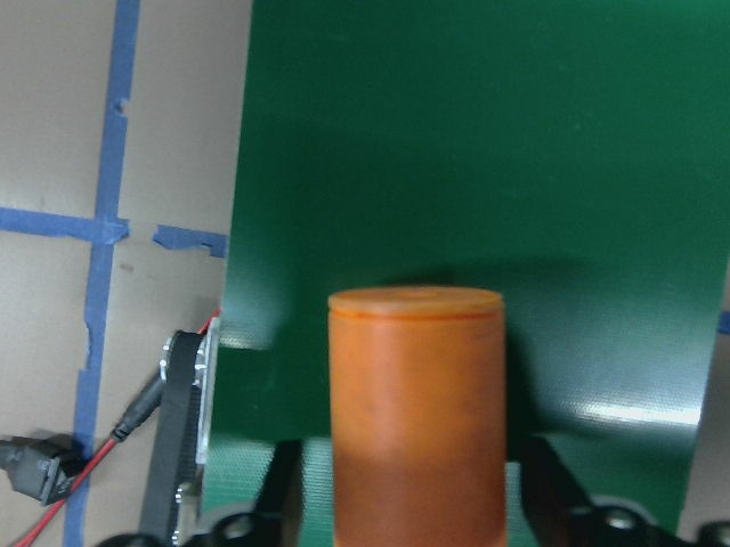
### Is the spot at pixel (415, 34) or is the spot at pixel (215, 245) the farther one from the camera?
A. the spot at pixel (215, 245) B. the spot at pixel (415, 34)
A

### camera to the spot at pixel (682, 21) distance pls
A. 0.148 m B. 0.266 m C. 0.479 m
A

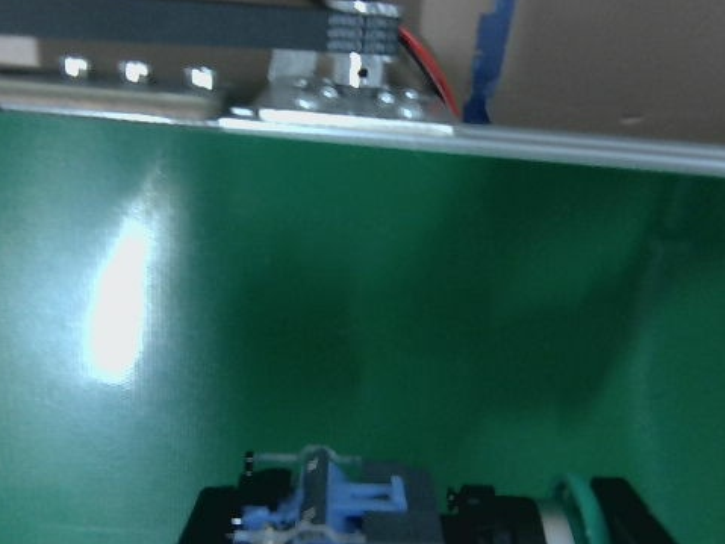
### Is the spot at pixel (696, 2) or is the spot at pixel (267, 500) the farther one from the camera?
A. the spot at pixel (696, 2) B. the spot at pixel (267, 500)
A

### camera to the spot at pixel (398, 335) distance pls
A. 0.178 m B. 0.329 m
A

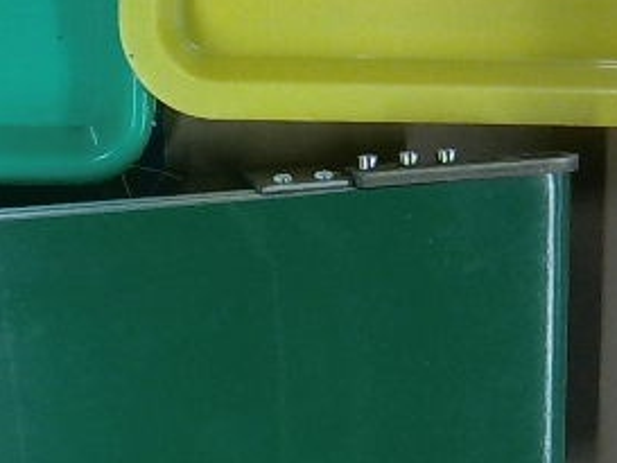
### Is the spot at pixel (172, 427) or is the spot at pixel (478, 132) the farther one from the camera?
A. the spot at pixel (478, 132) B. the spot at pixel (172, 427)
A

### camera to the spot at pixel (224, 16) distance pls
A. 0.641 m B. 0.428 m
B

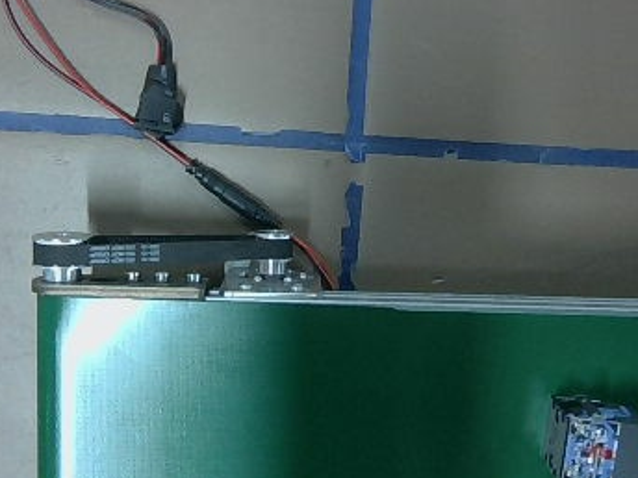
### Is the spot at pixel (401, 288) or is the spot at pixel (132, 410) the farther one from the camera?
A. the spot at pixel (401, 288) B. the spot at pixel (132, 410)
A

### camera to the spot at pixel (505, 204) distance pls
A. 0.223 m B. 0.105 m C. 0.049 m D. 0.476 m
D

